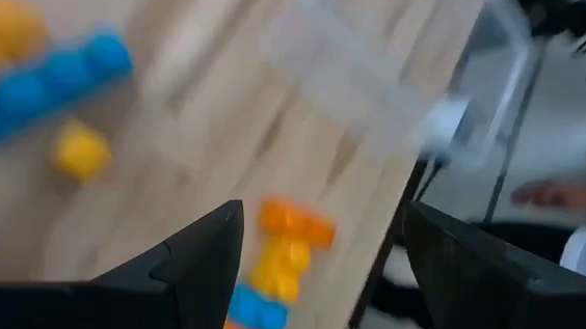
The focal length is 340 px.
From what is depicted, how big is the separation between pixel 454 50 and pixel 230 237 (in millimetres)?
542

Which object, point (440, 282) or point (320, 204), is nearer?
point (440, 282)

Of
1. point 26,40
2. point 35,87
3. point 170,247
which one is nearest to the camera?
point 170,247

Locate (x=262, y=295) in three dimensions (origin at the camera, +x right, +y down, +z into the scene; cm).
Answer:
(-3.1, 13.2, 34.1)

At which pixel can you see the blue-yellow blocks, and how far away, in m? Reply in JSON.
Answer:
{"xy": [34, 73], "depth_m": 0.234}

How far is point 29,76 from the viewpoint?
9.14 inches

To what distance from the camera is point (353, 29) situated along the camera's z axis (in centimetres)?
42.4

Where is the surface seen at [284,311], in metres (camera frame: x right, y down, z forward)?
(-0.009, 0.149, 0.342)

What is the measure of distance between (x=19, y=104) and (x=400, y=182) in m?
0.420

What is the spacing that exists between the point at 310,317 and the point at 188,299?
380 mm

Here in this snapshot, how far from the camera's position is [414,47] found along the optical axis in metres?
0.474

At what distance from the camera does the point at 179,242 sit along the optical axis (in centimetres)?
7.4

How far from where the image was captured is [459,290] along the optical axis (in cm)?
7.7

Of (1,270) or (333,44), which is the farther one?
(333,44)

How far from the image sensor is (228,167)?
0.354 metres

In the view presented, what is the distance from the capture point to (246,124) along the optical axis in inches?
14.24

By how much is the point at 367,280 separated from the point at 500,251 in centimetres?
40.4

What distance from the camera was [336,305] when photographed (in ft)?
1.397
